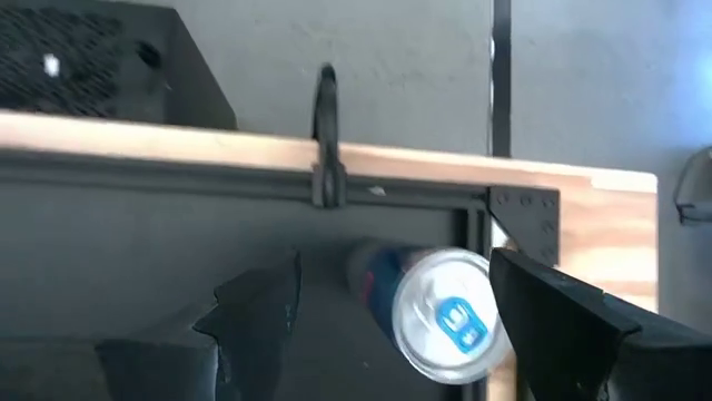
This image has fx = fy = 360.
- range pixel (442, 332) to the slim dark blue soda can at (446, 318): 0.2 inches
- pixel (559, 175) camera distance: 12.0 inches
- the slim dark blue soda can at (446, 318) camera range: 5.6 inches
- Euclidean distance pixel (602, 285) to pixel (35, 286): 16.8 inches
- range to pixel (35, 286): 9.1 inches
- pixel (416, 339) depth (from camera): 5.4 inches
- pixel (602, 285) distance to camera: 12.0 inches
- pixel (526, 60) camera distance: 49.1 inches
